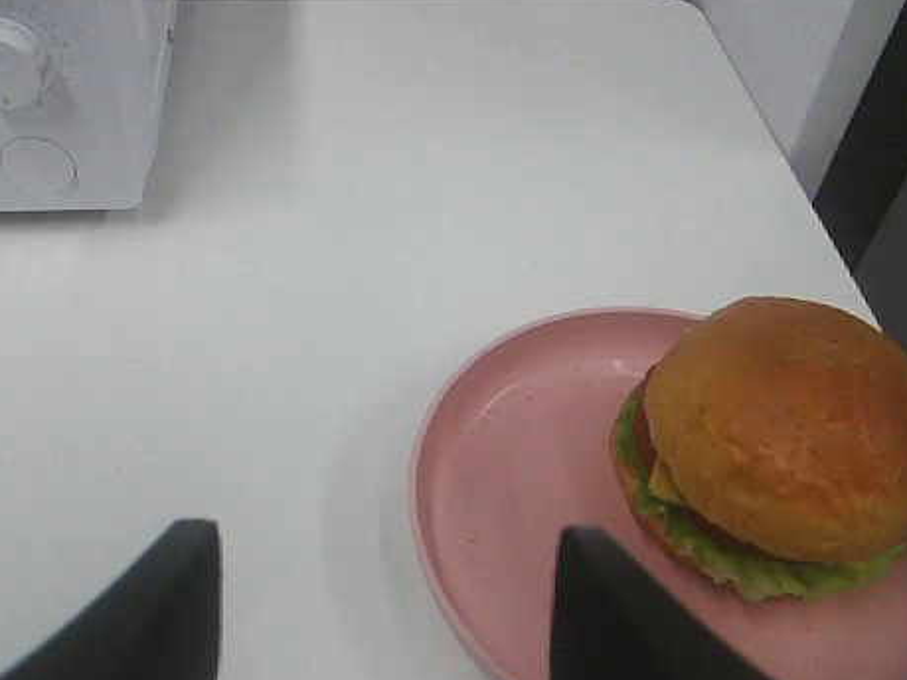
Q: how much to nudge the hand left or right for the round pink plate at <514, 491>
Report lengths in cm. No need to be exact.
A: Measured left/right from the fingertips, the round pink plate at <514, 491> sits 5 cm to the right.
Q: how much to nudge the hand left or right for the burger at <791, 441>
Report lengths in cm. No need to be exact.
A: Measured left/right from the fingertips, the burger at <791, 441> sits 14 cm to the right.
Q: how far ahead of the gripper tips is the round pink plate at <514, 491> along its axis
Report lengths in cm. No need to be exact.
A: Depth-wise, along the approach, the round pink plate at <514, 491> lies in front of the fingers by 25 cm.
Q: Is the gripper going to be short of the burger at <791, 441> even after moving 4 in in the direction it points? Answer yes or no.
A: Yes.
